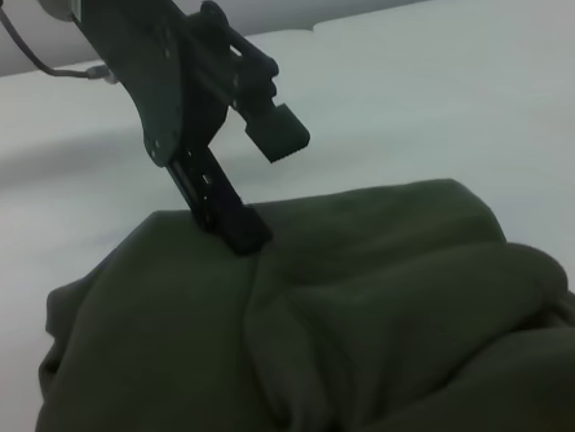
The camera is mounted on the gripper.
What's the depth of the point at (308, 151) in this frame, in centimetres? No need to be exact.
about 59 cm
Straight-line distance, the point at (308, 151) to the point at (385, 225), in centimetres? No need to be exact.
about 19 cm
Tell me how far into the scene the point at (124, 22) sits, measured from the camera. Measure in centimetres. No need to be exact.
about 39 cm
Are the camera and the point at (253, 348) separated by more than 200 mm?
yes
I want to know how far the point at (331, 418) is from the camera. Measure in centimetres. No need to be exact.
about 27 cm
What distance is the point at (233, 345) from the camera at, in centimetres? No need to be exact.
about 30 cm
